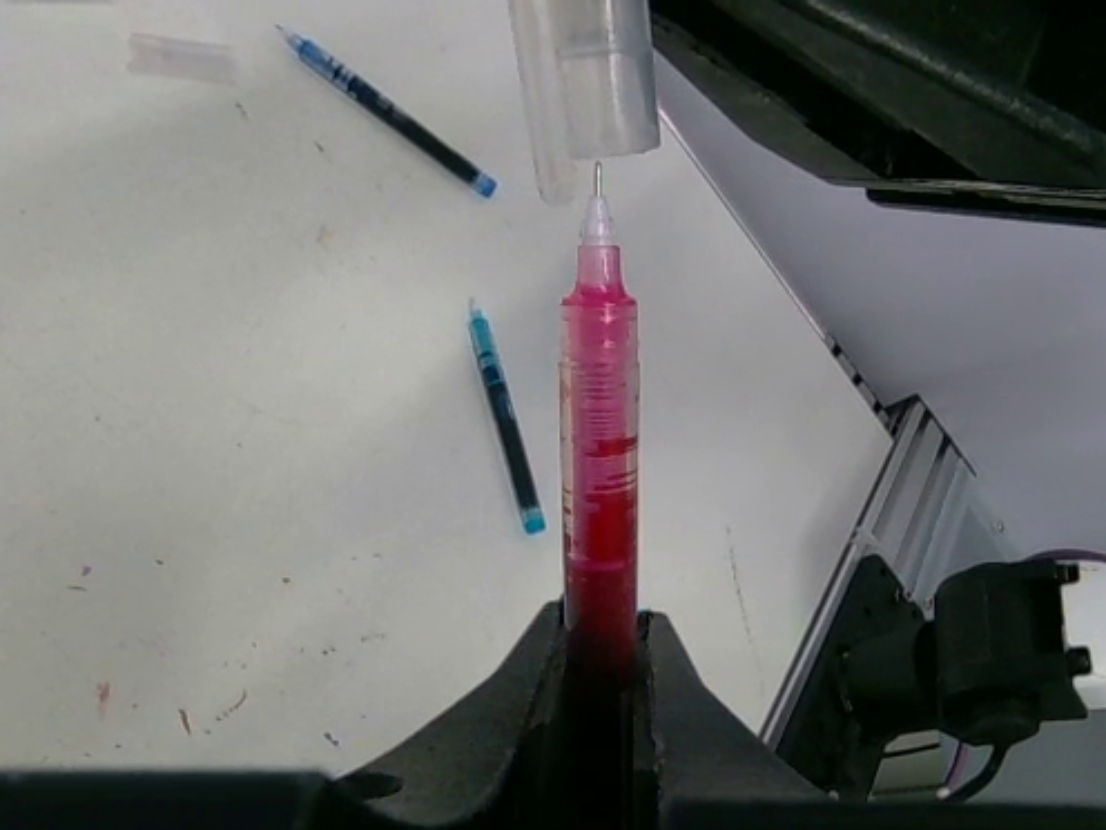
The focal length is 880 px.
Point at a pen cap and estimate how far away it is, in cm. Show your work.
Pixel: (578, 32)
Edges: (522, 94), (651, 80)
Span in the image = √((651 − 522)² + (94 − 80)²) = 130 px
Physical span ≈ 1.4 cm
Depth = focal length × physical span / span in the image = 880 × 1.4 / 130 = 9.5 cm
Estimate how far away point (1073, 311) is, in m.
0.626
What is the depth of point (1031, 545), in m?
0.771
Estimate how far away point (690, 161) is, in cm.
61.6
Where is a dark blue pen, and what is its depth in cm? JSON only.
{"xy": [500, 400], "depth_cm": 42.8}
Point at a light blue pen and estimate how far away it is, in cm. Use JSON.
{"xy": [306, 50], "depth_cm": 41.4}
